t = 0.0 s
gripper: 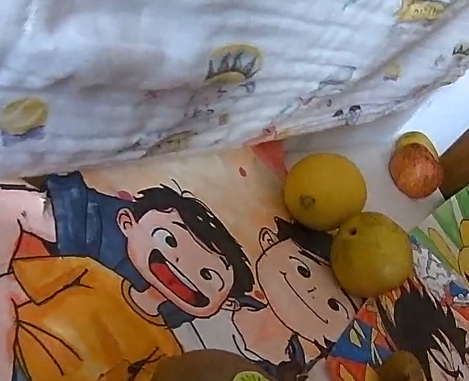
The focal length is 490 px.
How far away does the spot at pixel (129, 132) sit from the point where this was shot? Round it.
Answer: roughly 0.16 metres
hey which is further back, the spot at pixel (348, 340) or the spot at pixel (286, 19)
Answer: the spot at pixel (348, 340)
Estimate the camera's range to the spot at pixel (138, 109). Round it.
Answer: roughly 0.16 metres
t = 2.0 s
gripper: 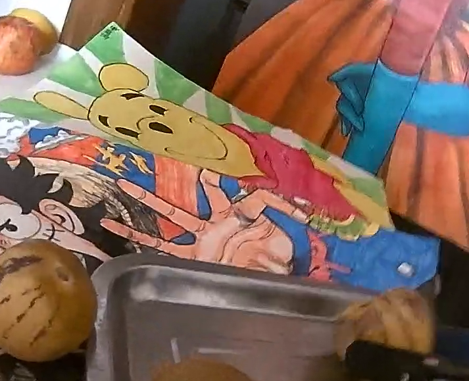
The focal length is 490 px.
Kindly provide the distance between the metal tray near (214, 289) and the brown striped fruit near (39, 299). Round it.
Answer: roughly 0.11 metres
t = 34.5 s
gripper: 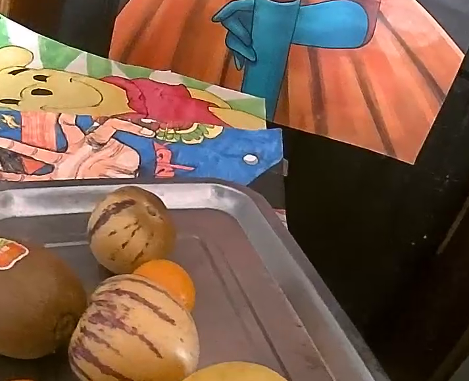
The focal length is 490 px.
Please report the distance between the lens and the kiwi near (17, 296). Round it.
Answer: roughly 0.17 metres
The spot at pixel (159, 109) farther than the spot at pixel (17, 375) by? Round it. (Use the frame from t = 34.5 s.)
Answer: roughly 0.33 metres
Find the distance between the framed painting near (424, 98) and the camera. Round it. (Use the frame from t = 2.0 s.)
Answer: roughly 0.73 metres
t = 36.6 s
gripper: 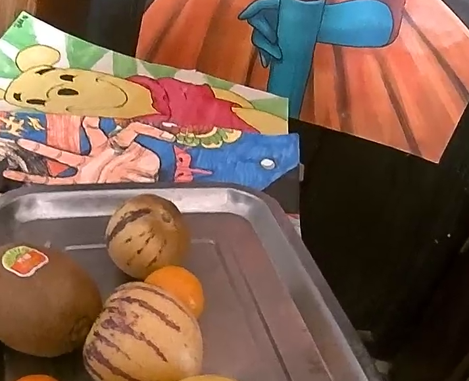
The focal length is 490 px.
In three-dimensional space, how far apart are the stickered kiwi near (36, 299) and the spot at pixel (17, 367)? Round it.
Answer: roughly 0.04 metres
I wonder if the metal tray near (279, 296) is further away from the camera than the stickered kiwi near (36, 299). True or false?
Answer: true
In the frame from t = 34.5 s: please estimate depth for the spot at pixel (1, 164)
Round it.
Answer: roughly 0.33 metres
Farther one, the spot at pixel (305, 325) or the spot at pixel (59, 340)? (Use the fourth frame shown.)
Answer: the spot at pixel (305, 325)
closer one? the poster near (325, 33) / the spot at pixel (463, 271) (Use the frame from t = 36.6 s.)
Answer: the poster near (325, 33)
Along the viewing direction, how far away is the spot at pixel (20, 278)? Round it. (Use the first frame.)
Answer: roughly 0.16 metres
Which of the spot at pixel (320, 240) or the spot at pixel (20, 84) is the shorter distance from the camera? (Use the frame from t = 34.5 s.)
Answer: the spot at pixel (20, 84)
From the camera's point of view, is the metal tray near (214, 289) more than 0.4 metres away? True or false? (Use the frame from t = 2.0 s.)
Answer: false
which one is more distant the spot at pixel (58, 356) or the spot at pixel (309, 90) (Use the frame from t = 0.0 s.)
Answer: the spot at pixel (309, 90)
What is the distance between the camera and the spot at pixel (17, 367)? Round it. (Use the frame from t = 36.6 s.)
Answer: roughly 0.20 metres
